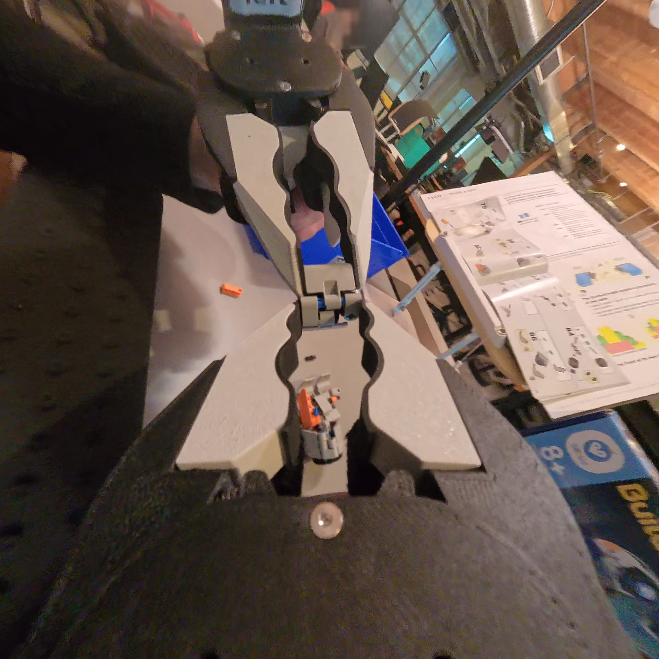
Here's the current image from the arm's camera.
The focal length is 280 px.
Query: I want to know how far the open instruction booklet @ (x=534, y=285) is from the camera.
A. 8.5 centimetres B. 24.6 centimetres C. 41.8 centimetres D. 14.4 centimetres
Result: C
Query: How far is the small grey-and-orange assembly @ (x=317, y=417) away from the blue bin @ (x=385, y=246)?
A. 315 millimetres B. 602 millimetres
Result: A
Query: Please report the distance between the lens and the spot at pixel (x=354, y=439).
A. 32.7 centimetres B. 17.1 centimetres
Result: A
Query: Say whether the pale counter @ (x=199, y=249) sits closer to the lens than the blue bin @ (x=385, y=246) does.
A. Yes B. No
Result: A
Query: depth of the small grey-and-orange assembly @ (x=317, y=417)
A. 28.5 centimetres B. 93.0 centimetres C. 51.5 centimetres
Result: A
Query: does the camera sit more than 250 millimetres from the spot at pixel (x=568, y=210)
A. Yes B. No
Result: A
